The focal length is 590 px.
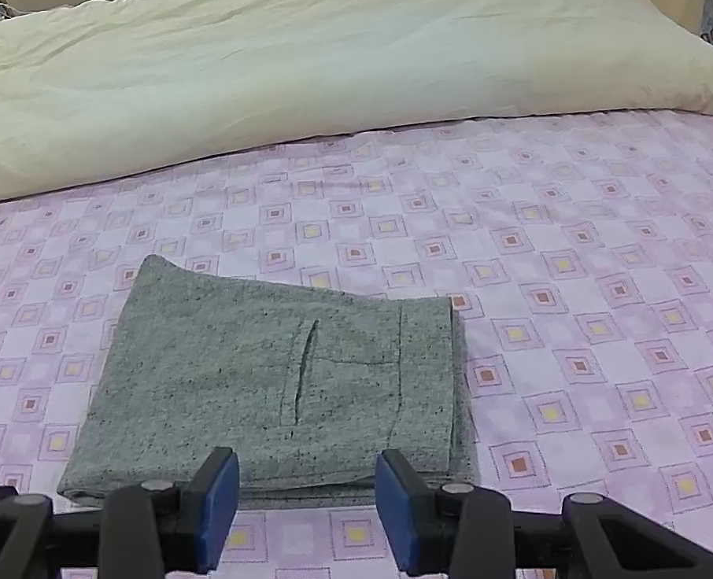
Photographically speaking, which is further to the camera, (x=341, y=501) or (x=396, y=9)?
(x=396, y=9)

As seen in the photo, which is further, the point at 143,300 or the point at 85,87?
the point at 85,87

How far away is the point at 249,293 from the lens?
0.536m

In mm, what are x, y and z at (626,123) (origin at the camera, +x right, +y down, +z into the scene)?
(403, -252, 787)

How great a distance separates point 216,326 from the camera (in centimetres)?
50.4

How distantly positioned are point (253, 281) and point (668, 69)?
750mm

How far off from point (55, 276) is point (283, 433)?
37.2 centimetres

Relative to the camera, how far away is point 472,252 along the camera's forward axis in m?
0.580

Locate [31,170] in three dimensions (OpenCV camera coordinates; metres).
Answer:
(-0.461, -0.180, 0.739)

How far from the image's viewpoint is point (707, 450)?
0.387 metres

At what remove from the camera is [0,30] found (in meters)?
1.146

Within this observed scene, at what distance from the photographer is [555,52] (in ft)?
2.657

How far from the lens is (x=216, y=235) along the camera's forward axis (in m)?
0.631

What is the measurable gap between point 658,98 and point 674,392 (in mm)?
595

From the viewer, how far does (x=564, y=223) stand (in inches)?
23.95

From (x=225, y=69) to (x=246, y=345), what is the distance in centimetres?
53.3

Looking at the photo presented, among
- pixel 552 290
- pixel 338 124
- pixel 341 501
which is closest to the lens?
pixel 341 501

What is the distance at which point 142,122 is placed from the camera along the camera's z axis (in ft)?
2.457

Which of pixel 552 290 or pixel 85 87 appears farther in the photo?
pixel 85 87

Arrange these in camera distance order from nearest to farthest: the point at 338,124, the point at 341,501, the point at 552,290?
the point at 341,501 → the point at 552,290 → the point at 338,124

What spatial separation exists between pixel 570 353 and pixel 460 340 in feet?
0.317

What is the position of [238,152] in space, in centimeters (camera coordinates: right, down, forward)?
(-15.7, -18.8, 77.5)

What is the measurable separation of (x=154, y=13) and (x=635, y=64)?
0.938 metres
